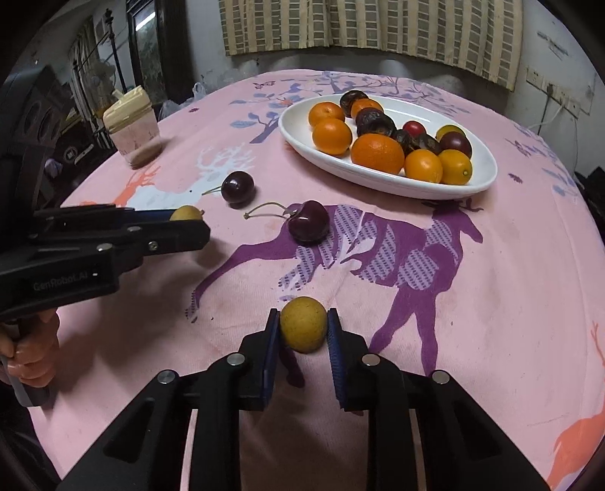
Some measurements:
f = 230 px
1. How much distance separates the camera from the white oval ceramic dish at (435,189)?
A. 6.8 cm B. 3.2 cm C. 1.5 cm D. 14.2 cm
D
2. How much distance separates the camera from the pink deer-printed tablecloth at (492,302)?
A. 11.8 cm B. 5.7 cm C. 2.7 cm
A
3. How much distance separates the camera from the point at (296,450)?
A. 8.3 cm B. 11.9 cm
A
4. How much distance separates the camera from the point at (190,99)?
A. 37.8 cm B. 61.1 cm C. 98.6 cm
C
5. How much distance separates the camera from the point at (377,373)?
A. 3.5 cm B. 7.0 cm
B
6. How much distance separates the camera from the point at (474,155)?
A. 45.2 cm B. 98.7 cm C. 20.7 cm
C
